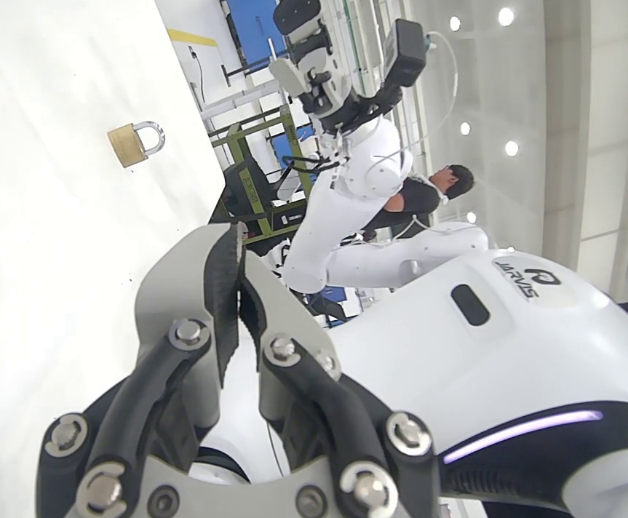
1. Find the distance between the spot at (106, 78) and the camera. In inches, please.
15.5 inches.
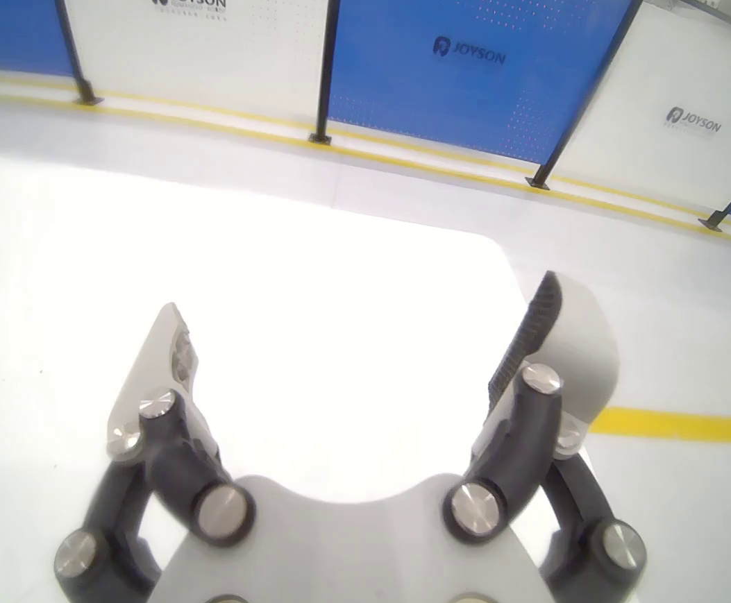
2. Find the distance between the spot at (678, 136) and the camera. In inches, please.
74.5 inches.
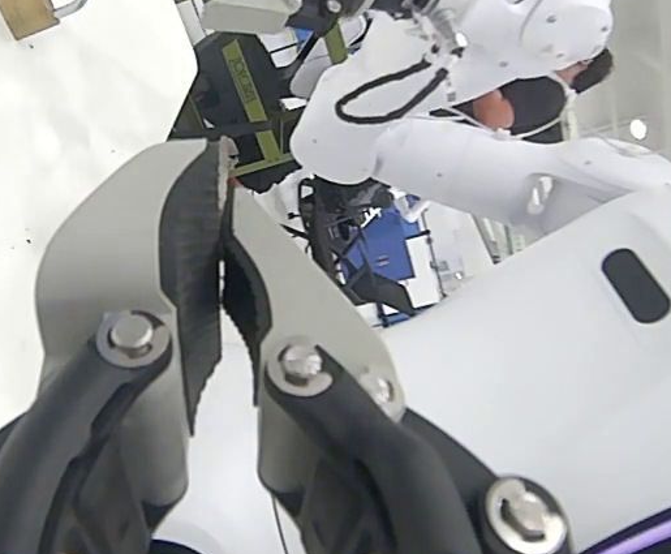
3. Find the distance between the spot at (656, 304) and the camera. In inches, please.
16.0 inches.
